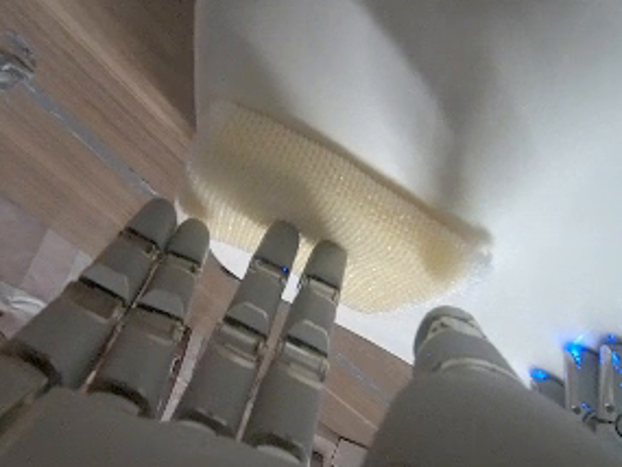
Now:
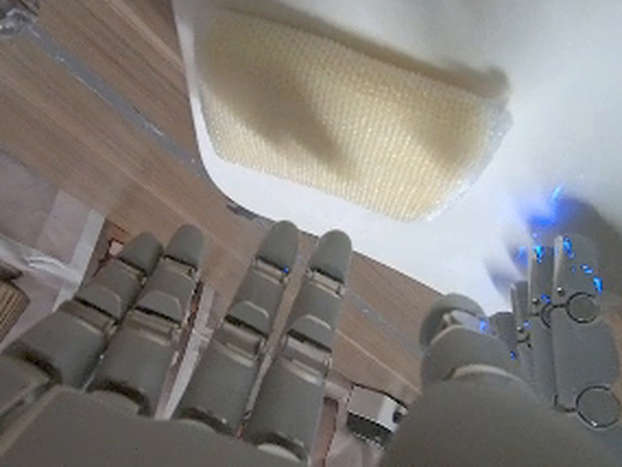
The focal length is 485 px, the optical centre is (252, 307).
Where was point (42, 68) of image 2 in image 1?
[36, 119]
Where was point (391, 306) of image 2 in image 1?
[381, 374]
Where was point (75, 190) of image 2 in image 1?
[63, 231]
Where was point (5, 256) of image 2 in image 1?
out of view
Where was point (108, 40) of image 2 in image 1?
[105, 102]
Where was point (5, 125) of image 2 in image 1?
out of view
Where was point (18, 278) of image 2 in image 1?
out of view
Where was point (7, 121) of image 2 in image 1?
out of view
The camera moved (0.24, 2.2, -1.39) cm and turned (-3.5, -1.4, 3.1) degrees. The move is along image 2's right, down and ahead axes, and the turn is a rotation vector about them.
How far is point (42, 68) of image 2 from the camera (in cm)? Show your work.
Same point in image 1: (36, 119)
Lens distortion: small, but non-square pixels can throw off triangulation
Depth ≈ 29.1 cm
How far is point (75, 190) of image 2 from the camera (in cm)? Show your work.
Same point in image 1: (63, 231)
Lens distortion: small, but non-square pixels can throw off triangulation
Depth ≈ 50.2 cm
